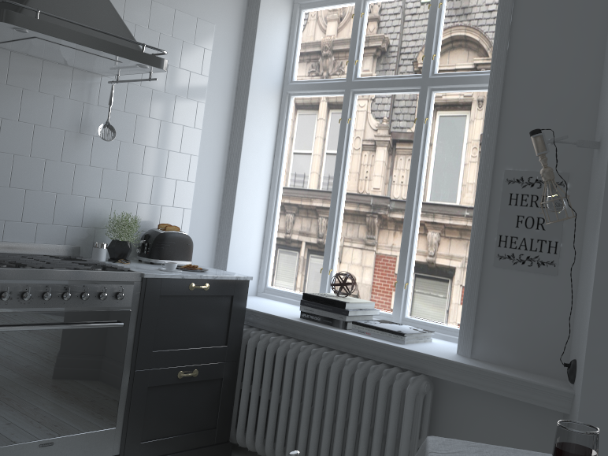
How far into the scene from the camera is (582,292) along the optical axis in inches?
113

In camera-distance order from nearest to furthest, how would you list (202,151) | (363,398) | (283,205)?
(363,398) → (202,151) → (283,205)

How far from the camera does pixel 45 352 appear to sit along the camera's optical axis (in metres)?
3.11

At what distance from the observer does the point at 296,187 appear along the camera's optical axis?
464 centimetres

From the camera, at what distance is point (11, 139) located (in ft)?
11.5

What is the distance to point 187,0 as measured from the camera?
420 cm

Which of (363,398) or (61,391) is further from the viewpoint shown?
(363,398)

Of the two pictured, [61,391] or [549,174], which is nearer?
[549,174]

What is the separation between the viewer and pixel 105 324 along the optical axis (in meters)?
3.28

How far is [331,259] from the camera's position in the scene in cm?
436

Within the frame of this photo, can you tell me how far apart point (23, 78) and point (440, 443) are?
9.06 ft

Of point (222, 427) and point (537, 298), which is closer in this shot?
point (537, 298)

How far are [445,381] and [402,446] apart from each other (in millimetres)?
379

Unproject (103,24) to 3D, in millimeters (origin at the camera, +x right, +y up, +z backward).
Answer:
(-953, 972, -3337)

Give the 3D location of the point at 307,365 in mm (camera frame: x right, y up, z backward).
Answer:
(20, -732, -3761)

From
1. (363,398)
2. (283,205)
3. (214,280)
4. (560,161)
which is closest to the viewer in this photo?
(560,161)

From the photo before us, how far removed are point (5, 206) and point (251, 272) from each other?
5.50ft

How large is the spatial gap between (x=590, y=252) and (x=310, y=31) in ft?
8.49

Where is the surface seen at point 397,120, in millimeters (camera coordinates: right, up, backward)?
(556, 638, -4125)

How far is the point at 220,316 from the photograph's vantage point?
12.6ft

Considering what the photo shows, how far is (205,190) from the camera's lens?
445cm

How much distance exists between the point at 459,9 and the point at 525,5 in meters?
0.70

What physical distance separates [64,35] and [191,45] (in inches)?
50.0
